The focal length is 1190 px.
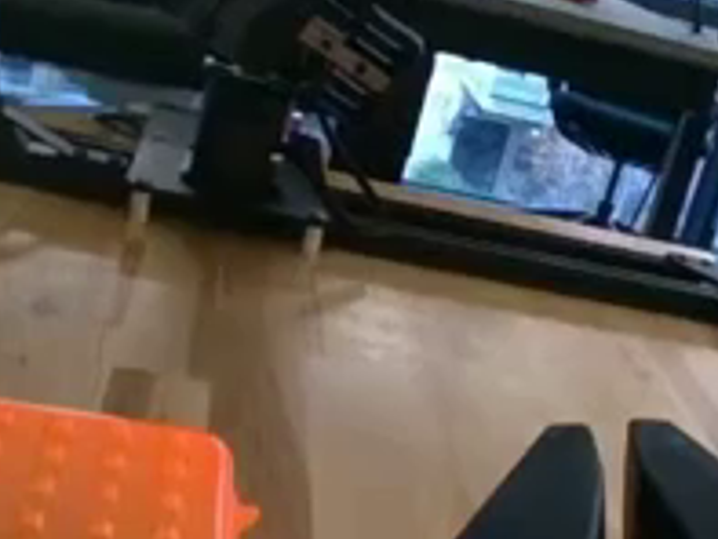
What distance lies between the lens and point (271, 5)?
55.9cm

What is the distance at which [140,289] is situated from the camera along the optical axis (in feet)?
2.06

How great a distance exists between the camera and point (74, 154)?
0.74 metres

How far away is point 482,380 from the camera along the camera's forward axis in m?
0.62

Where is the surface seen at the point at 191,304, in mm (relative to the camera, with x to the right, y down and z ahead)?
(-85, 18, 627)

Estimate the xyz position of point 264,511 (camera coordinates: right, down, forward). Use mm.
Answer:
(-35, 92, 458)

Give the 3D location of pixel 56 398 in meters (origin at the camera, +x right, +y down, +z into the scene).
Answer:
(-0.122, 0.053, 0.499)

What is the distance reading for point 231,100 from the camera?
2.440ft

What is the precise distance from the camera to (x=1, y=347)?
52.9 centimetres

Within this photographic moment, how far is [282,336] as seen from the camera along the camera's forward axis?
61.3 centimetres

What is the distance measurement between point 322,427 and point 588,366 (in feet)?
0.69

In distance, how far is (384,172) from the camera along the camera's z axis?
110.2 centimetres

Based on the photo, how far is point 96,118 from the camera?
0.87m
